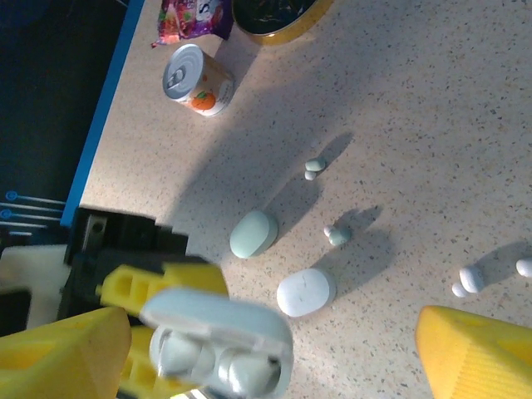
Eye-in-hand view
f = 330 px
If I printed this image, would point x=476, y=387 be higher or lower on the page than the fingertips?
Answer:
Point x=476, y=387 is lower in the image.
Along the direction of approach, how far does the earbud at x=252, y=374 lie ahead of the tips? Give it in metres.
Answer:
About 0.01 m, forward only.
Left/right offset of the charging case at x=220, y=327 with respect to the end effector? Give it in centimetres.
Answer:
Estimate: 2 cm to the left.
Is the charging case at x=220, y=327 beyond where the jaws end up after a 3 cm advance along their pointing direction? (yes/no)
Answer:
No
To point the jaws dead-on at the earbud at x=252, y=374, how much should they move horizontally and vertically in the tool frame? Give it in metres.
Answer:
Move 0.01 m to the left and 0.04 m down.
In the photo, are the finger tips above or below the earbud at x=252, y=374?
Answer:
The finger tips appear above the earbud at x=252, y=374 in the photo.
